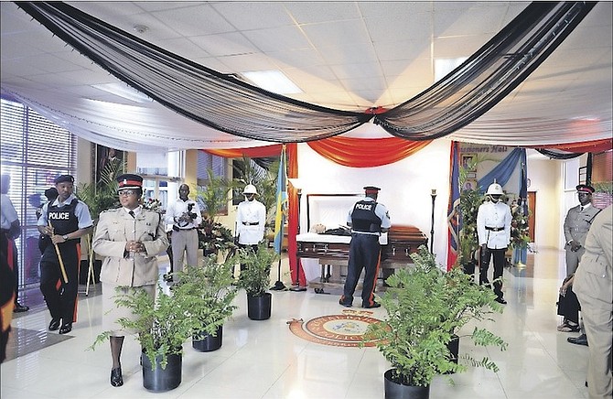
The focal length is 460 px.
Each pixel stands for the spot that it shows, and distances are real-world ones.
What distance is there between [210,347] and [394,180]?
161 inches

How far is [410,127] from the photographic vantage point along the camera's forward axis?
4.36 meters

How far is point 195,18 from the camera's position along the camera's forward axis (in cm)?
358

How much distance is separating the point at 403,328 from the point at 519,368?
1.60 meters

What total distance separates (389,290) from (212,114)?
1.93 metres

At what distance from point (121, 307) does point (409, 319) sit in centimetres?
210

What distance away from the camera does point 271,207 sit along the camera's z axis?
9805 mm

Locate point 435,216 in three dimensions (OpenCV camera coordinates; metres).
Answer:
(1.96, 0.26, 7.03)

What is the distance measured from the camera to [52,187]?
6113mm

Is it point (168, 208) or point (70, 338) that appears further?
point (168, 208)

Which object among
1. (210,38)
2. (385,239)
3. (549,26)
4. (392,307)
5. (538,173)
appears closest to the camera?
(549,26)

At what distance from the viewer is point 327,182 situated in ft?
24.3

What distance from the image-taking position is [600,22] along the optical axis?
9.01ft

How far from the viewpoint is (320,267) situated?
25.2 feet

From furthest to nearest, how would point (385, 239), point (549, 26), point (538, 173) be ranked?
point (538, 173) → point (385, 239) → point (549, 26)

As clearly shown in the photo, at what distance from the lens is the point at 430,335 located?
2.80 m

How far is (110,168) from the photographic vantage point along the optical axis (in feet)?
25.4

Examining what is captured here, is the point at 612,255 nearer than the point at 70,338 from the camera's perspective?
Yes

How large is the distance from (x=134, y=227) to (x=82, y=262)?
4175 mm

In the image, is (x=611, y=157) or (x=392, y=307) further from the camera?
(x=392, y=307)

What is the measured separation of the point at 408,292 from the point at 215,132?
3.43 metres

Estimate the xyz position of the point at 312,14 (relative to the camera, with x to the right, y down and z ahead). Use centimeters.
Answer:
(4, -139, 344)

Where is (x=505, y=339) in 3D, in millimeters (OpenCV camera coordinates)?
(2030, 1433, 4691)
